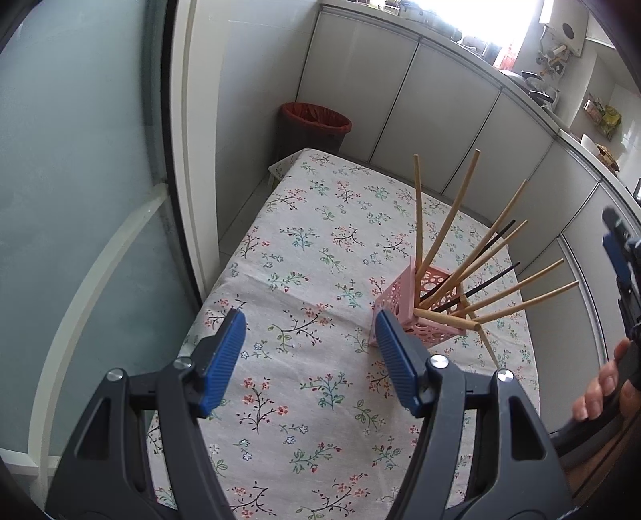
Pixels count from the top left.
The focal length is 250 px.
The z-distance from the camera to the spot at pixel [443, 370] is 6.5cm.
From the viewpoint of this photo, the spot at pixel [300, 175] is 44.8cm away.
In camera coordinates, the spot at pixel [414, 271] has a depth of 23.5cm.
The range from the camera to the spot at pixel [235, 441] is 17.7cm.
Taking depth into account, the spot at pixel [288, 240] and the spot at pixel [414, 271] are 18.3cm apart.
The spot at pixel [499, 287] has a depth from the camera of 40.7cm.
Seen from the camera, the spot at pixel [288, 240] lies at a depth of 35.0cm.
